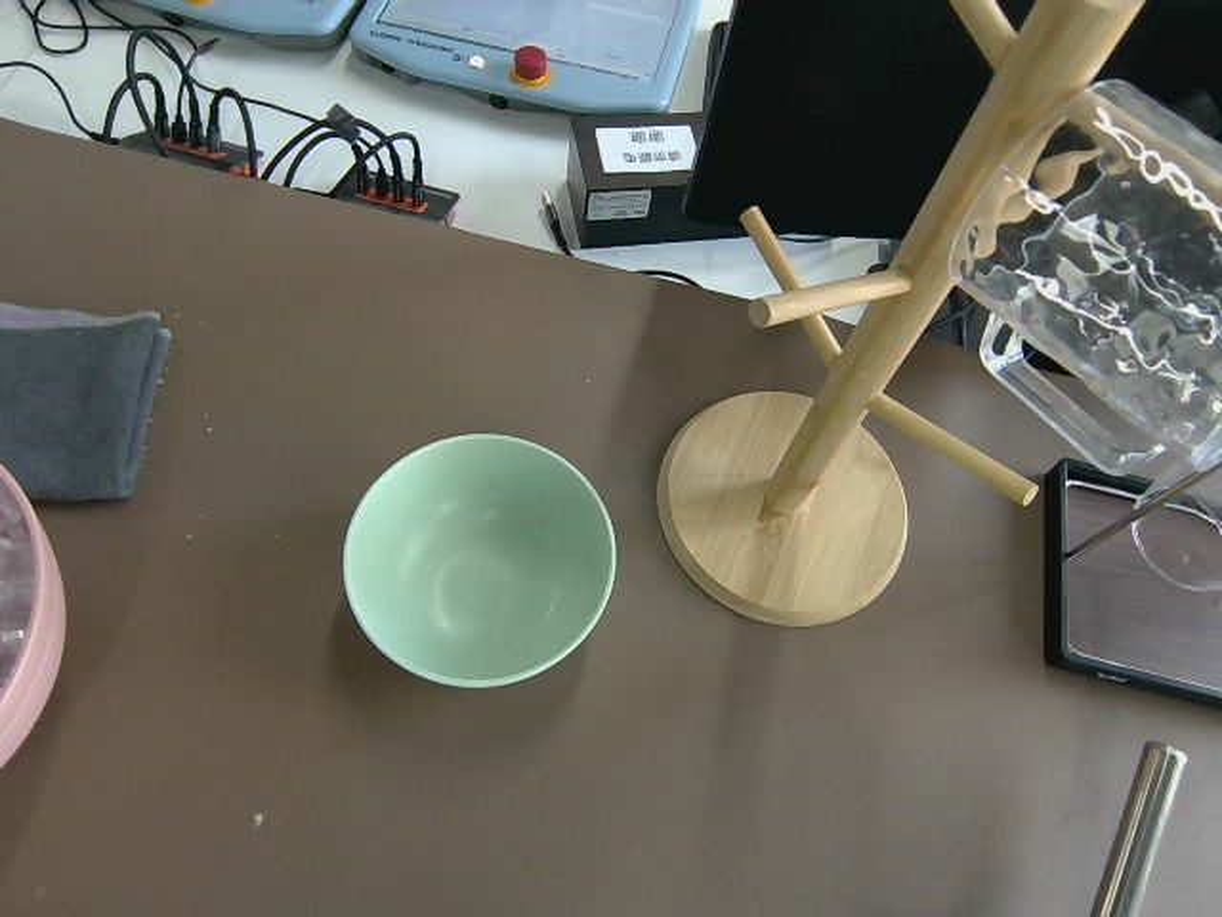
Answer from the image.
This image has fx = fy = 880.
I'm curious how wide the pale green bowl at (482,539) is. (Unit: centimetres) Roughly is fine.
around 13cm
